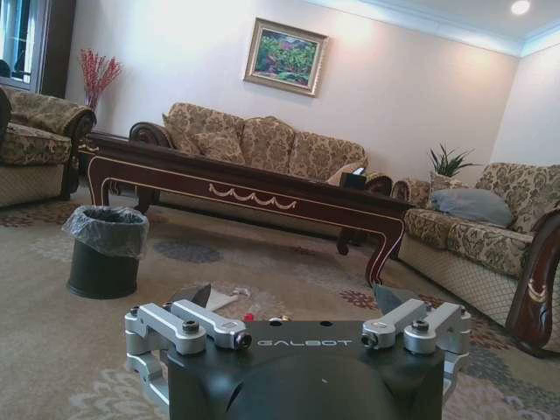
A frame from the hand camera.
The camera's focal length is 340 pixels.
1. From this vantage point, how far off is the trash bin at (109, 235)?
109.2 centimetres
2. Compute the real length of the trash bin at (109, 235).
33.6 centimetres
